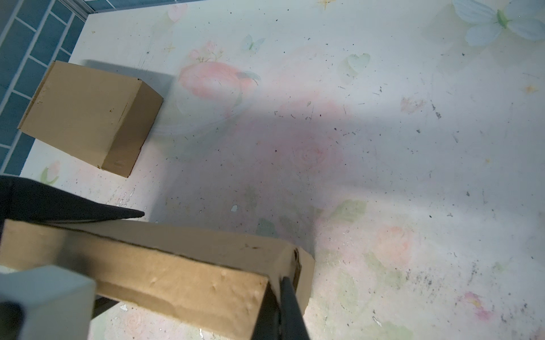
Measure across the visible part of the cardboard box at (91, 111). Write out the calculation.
Real span ~ 15.9 cm
Endpoints: (71, 155), (109, 72)
Span in the image = sqrt((109 - 71)**2 + (155 - 72)**2) = 91 px
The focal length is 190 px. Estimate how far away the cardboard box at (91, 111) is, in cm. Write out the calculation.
Depth = focal length * real span / span in the image = 190 * 15.9 / 91 = 33.2 cm
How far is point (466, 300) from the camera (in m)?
0.21
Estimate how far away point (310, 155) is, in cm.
29.1
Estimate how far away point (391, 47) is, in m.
0.30
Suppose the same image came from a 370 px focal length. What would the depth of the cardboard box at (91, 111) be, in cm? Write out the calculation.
Depth = focal length * real span / span in the image = 370 * 15.9 / 91 = 64.6 cm
